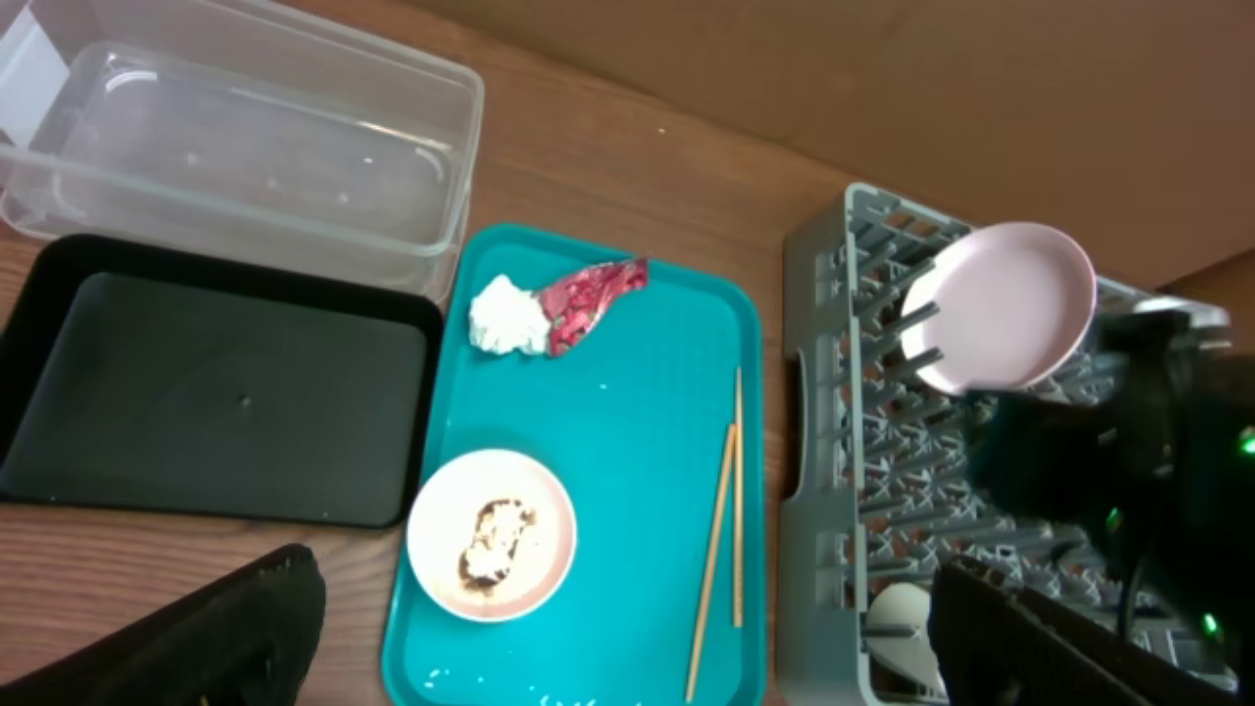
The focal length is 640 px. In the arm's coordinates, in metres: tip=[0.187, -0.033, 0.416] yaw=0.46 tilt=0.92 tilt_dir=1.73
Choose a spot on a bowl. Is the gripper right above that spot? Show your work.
Bowl: pixel (485, 477)
Where the gripper would land: (407, 614)
Error right in the picture: about 0.042 m
Error up in the picture: about 0.098 m
Picture right, in the arm's axes = (cos(yaw), sin(yaw)) = (cos(0.46), sin(0.46)) = (0.896, 0.444)
Picture up, in the arm's axes = (-sin(yaw), cos(yaw)) = (-0.444, 0.896)
Move = error right * picture right + error up * picture up = 0.042 * (0.896, 0.444) + 0.098 * (-0.444, 0.896) = (-0.006, 0.106) m
New position = tip + move = (0.187, -0.033) + (-0.006, 0.106) = (0.181, 0.073) m
Length of the move = sqrt((-0.006)^2 + 0.106^2) = 0.106 m
Lined up (within 0.02 m)? 0.106 >= 0.02, so no
